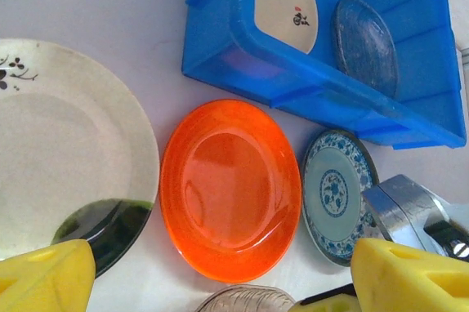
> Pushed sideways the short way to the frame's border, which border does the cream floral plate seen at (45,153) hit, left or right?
left
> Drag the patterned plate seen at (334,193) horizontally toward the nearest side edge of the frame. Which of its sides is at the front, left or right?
right
